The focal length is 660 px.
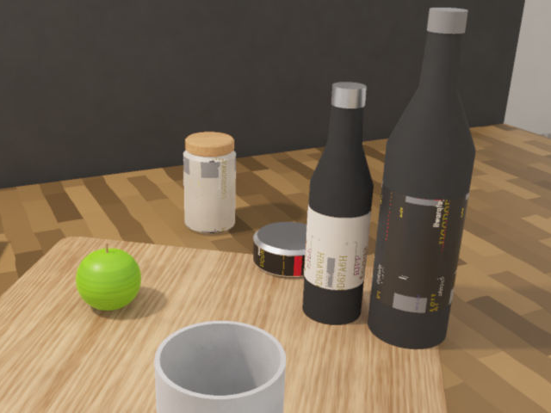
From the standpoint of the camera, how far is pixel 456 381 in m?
0.58

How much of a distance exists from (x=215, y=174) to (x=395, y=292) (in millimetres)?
291

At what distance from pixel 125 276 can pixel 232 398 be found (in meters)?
0.29

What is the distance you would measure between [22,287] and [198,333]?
1.090 ft

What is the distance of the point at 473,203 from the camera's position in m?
0.97

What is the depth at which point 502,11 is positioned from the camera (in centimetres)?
130.0

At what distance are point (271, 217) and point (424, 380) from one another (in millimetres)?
371

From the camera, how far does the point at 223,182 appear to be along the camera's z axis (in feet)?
2.65

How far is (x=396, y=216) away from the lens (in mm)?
579

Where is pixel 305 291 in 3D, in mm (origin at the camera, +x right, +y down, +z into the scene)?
(30, 85, 660)

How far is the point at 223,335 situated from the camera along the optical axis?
44.6 cm

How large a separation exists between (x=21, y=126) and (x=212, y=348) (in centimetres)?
63.5

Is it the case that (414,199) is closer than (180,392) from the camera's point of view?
No

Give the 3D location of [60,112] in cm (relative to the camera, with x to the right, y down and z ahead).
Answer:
(-31.9, -14.0, 96.8)

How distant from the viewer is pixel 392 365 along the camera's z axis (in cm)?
59.3

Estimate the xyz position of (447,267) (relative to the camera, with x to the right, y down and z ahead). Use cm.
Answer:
(15.3, 5.4, 59.1)

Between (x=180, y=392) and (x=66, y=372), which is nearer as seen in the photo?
(x=180, y=392)

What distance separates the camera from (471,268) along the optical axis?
0.78 m

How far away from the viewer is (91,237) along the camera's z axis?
2.671 feet

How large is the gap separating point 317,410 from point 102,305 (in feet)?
0.78
